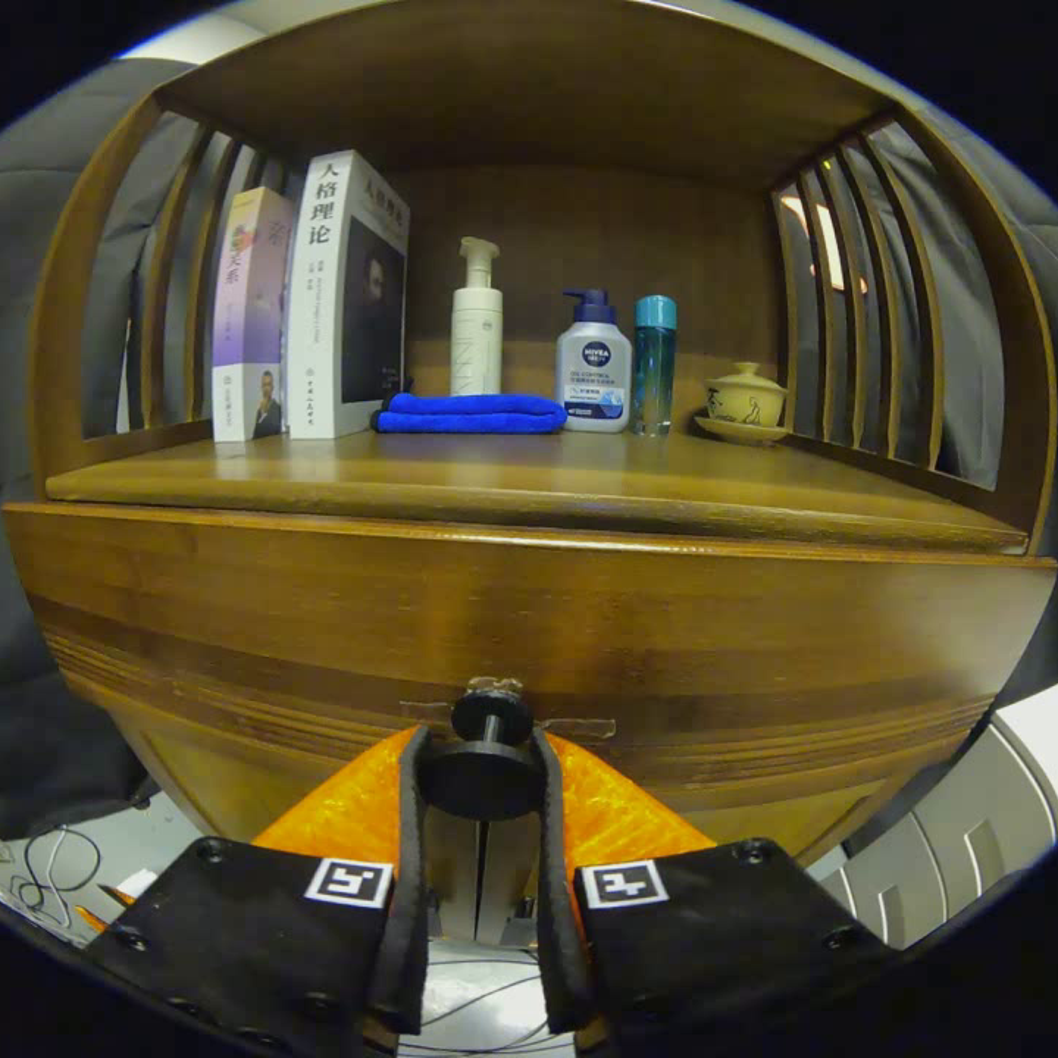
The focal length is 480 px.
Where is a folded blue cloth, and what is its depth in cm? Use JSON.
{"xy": [470, 413], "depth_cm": 32.8}
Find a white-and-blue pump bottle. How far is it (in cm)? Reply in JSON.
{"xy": [594, 365], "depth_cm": 35.0}
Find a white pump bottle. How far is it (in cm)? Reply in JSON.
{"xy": [476, 321], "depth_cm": 35.2}
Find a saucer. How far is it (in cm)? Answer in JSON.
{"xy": [739, 432], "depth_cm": 36.3}
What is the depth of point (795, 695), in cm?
15.2
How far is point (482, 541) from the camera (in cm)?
14.2
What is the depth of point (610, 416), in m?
0.37
